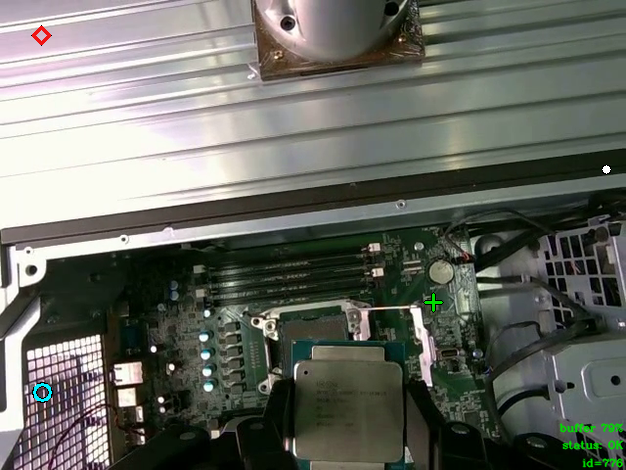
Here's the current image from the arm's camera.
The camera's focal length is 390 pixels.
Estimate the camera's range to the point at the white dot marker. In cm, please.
18.4

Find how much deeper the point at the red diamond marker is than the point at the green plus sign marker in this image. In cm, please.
6.4

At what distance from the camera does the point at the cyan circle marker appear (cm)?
24.0

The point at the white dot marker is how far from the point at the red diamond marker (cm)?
49.7

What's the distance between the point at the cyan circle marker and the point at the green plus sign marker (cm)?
28.9

